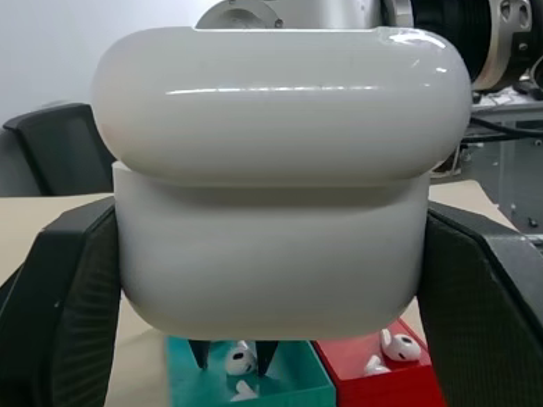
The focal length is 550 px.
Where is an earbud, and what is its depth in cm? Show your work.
Position in the image: (402, 349)
Endpoints: (382, 342), (419, 353)
Size in pixels = √((419 - 382)² + (353 - 342)²) = 39 px
Real size ≈ 2.2 cm
Distance = focal length · real size / size in pixels = 550 · 2.2 / 39 = 31.0 cm
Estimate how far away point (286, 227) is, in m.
0.084
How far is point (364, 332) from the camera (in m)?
0.089
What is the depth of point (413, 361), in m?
0.313
